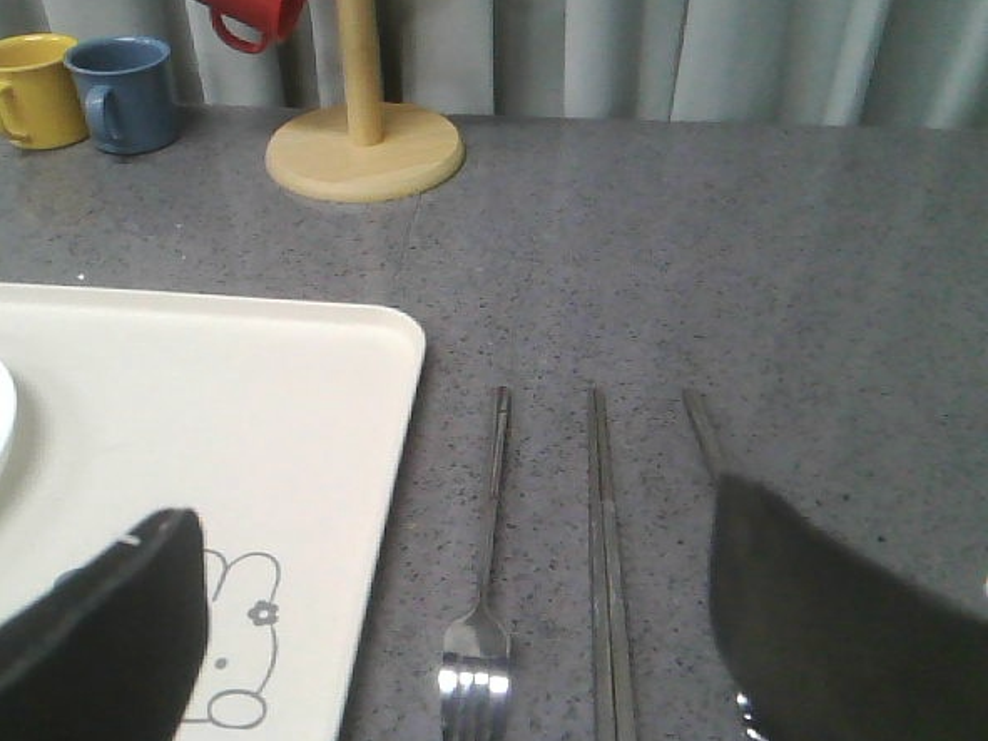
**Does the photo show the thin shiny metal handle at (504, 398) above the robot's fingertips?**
Yes.

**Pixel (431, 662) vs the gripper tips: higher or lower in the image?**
In the image, pixel (431, 662) appears lower than the gripper tips.

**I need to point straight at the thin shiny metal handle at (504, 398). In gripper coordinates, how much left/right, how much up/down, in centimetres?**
It's 2.3 centimetres right and 10.1 centimetres down in the gripper's frame.

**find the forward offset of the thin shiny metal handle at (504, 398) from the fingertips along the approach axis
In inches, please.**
Roughly 10.8 inches.

